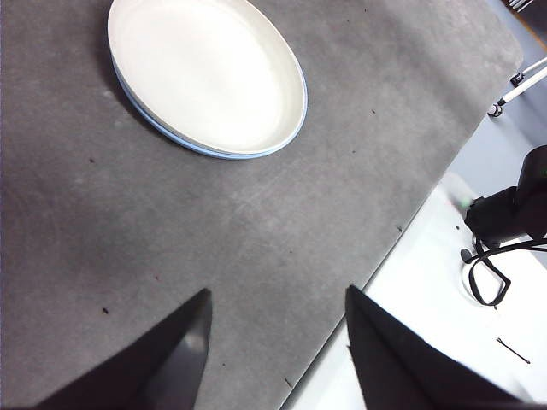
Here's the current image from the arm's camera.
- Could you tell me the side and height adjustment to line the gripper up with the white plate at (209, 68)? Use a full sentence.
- Depth aside, aligning with the white plate at (209, 68) needs a move of 2.9 in left and 2.5 in up.
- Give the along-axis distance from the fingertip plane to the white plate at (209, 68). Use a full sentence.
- In the gripper's forward direction, the gap from the tips to the white plate at (209, 68) measures 12.9 in.
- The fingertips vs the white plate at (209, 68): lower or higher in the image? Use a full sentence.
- In the image, the fingertips appear lower than the white plate at (209, 68).
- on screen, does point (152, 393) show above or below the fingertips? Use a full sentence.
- In the photo, point (152, 393) is below the fingertips.
